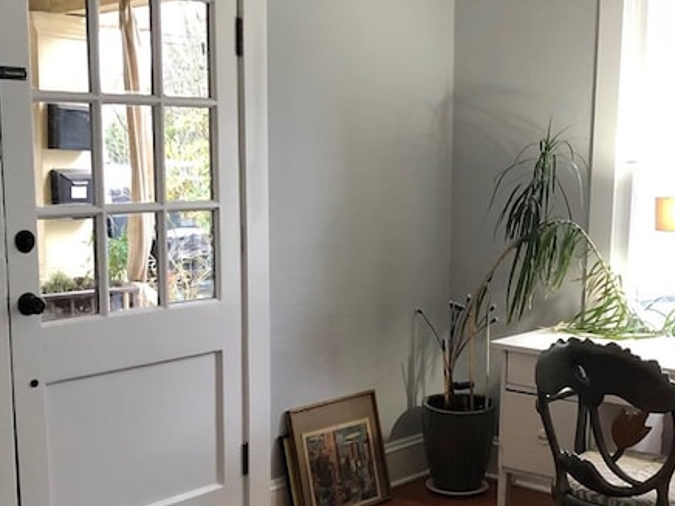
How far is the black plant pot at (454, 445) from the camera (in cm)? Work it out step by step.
Edge pixels: (459, 393), (459, 496)
Real span ≈ 40.1 cm
Apparent span = 496 − 393 = 103 px
Focal length ≈ 1100 px
Distance = focal length × real span / apparent span = 1100 × 40.1 / 103 = 428.3 cm
